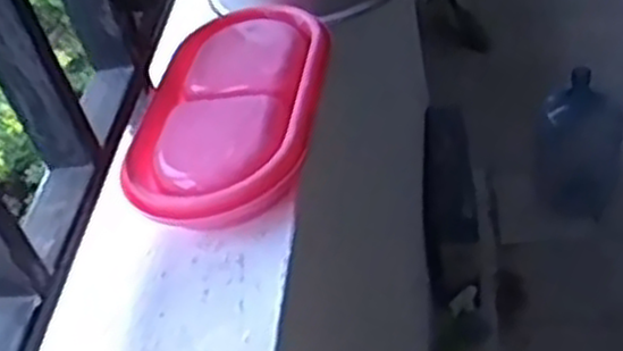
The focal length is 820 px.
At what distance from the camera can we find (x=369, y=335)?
1.901 metres

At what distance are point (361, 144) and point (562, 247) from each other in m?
0.832

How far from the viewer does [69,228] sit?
59.6 centimetres

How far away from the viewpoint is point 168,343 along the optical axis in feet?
1.929

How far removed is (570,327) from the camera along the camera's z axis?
224.5 centimetres

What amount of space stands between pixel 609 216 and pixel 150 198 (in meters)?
2.128

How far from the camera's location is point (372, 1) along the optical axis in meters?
0.868

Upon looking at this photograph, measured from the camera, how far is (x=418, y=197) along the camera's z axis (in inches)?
80.45

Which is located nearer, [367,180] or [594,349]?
[367,180]

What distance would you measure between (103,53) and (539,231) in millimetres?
2003

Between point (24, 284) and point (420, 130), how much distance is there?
159.5 cm

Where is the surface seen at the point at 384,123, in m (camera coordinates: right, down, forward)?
(0.179, -0.128, 2.019)

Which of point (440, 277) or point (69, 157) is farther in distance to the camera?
point (440, 277)

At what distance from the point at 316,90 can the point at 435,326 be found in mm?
1406

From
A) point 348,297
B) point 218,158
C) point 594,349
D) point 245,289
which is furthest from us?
point 594,349

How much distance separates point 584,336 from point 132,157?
1.856 m

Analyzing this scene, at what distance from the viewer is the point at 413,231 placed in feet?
6.632

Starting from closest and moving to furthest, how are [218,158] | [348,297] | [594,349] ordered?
[218,158]
[348,297]
[594,349]

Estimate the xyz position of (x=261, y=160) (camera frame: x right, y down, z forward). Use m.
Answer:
(-0.037, -0.011, 0.645)

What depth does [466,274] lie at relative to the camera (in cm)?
200.8

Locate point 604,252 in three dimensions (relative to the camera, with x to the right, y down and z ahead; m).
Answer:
(0.888, 0.237, 2.413)

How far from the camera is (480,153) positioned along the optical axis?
244.6cm

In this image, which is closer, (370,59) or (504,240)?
(370,59)
